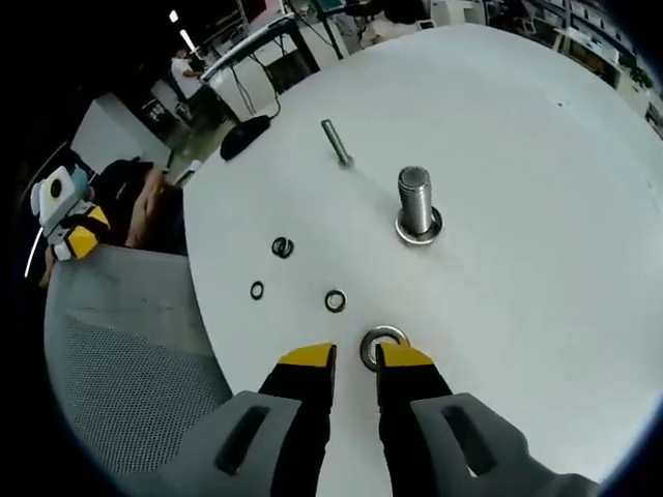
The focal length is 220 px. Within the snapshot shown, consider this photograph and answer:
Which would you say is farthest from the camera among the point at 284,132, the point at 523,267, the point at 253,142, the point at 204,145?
the point at 204,145

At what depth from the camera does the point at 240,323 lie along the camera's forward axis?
0.631ft

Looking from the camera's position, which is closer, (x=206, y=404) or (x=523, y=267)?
(x=523, y=267)

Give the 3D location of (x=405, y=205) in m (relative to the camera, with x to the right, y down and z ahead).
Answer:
(0.037, -0.026, 0.132)

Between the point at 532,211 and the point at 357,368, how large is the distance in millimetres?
196

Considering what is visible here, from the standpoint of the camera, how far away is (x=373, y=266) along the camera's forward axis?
171mm

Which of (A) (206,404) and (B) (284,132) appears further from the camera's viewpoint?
(B) (284,132)

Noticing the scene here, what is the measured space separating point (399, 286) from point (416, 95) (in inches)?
10.54

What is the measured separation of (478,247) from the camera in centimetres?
14.8

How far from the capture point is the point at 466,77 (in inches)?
9.38

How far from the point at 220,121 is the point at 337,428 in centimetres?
404.8

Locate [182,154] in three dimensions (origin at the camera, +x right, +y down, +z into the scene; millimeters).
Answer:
(-2985, -1696, 2902)

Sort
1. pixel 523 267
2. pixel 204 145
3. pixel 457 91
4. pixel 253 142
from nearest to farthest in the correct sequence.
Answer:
1. pixel 523 267
2. pixel 457 91
3. pixel 253 142
4. pixel 204 145

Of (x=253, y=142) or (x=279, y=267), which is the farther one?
(x=253, y=142)

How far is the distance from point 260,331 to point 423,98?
1.127 ft

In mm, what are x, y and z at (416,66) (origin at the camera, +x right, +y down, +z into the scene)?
(131, -337, 288)

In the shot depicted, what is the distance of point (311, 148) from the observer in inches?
10.28

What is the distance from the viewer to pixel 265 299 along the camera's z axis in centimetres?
19.3

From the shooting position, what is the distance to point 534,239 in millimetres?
131

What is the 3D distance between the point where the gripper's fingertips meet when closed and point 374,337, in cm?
2.4

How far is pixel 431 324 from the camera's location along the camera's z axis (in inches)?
5.48

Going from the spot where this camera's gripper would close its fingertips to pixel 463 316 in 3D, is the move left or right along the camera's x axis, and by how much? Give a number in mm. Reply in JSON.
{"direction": "right", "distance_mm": 71}

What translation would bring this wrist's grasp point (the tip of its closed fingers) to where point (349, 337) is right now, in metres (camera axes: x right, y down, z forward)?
(-0.009, 0.012, 0.027)

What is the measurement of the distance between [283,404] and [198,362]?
0.216m

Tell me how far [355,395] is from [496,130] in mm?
298

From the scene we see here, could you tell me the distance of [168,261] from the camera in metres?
0.244

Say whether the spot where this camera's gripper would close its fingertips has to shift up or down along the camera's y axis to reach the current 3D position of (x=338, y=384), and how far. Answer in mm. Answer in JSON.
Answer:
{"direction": "down", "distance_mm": 48}
